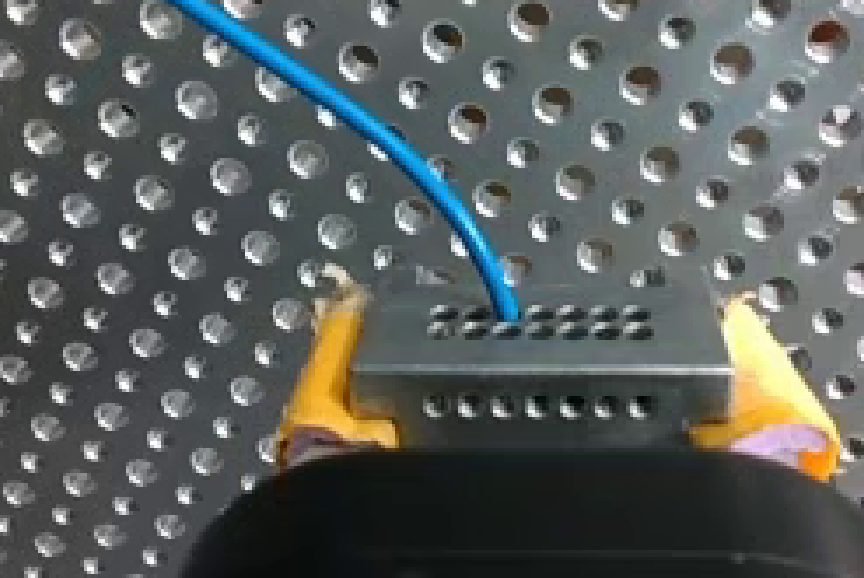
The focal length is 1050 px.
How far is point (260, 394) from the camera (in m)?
0.28
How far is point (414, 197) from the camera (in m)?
0.25
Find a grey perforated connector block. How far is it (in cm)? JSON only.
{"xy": [603, 373], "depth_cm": 10.5}
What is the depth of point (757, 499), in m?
0.08
